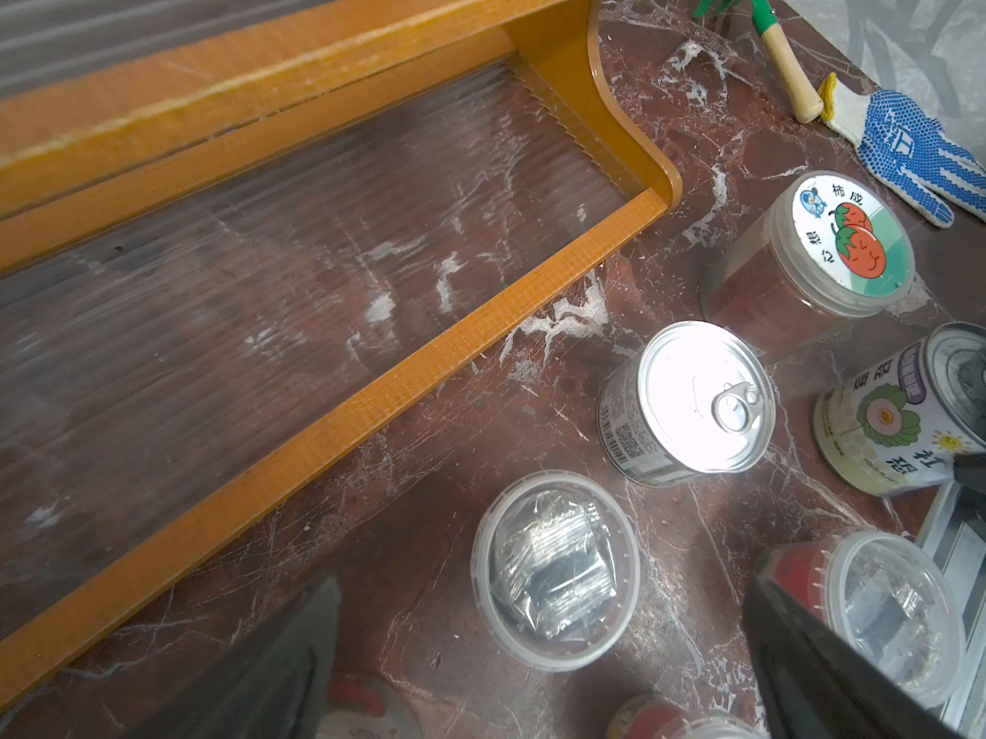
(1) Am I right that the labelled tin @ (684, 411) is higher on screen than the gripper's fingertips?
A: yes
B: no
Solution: A: yes
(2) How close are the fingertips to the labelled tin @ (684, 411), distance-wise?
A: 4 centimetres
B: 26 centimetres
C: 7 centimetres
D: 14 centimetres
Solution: D: 14 centimetres
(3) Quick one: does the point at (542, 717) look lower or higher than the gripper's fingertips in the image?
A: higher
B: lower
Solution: B: lower
